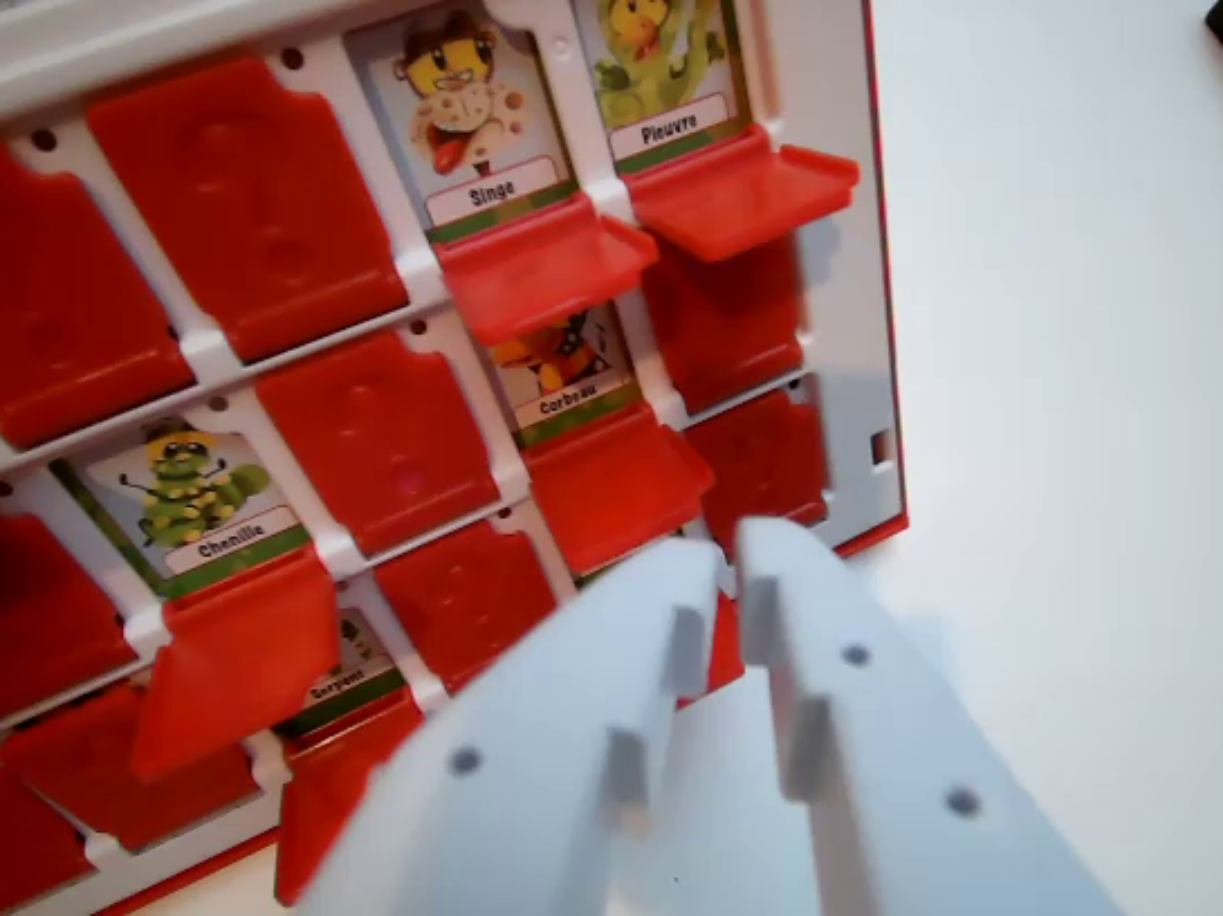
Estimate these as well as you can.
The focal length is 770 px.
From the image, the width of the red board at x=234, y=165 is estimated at 0.027m.
